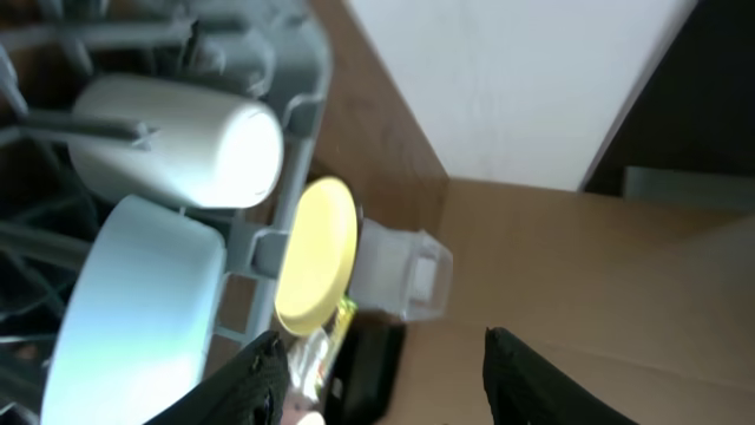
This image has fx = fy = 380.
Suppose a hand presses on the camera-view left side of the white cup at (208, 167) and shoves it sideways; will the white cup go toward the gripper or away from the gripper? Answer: toward the gripper
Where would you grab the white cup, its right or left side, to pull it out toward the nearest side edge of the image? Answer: left
